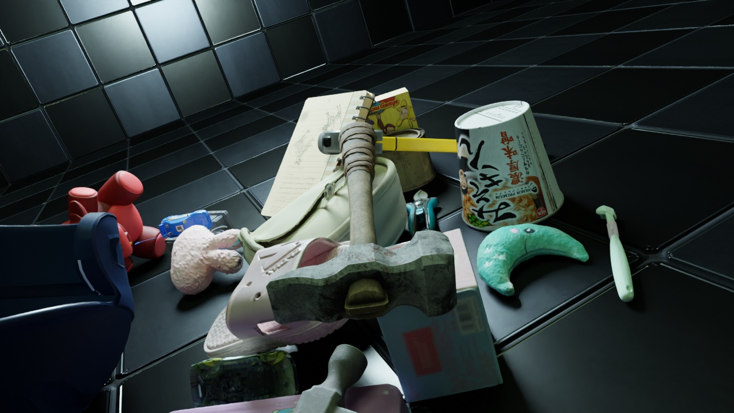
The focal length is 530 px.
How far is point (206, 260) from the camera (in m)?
0.693
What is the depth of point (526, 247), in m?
0.510
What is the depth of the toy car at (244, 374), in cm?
46.2
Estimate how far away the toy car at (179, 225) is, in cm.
76.1
